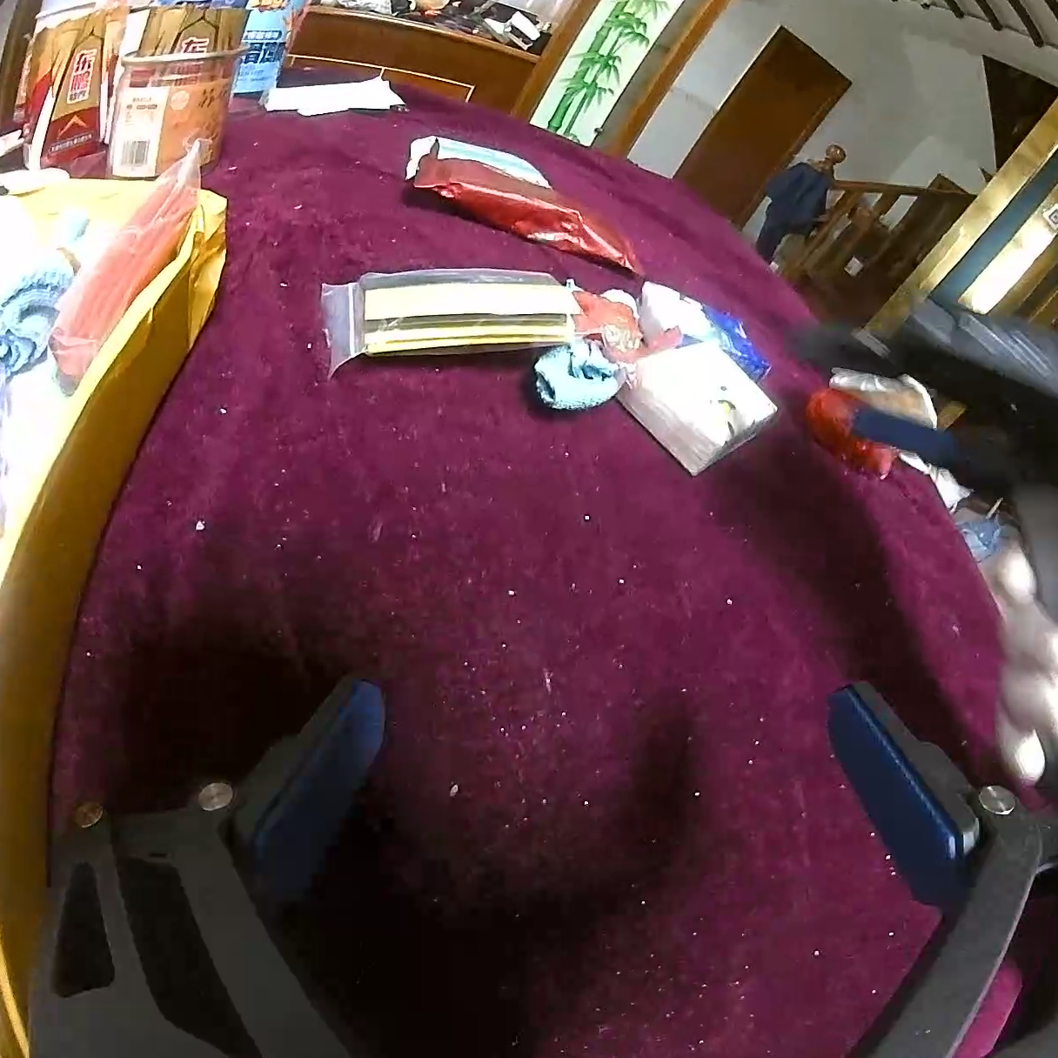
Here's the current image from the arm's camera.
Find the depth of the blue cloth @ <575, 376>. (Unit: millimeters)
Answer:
approx. 195 millimetres
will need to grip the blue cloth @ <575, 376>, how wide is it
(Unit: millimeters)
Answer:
approx. 31 millimetres
